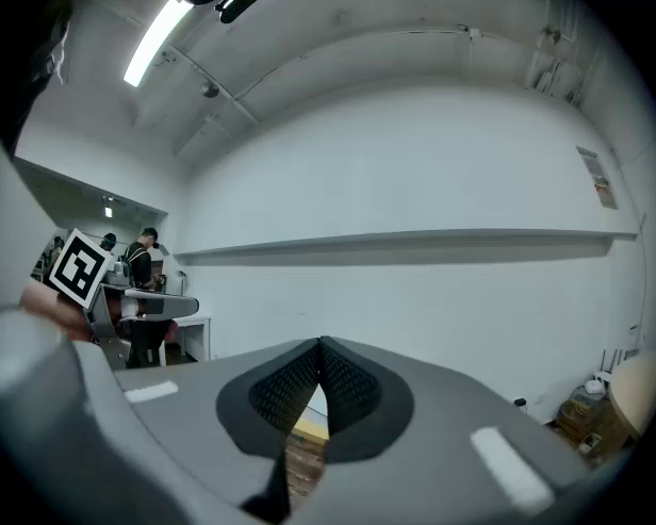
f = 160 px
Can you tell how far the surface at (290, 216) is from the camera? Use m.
Approximately 1.183 m.
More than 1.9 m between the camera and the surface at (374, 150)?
no
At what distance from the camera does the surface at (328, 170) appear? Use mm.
About 1112 mm.
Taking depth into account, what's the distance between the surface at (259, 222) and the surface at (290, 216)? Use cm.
Roughly 33.8 cm in a straight line.
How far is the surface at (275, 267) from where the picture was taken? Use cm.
That's 136.3 cm.
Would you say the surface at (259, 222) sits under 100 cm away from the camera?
no
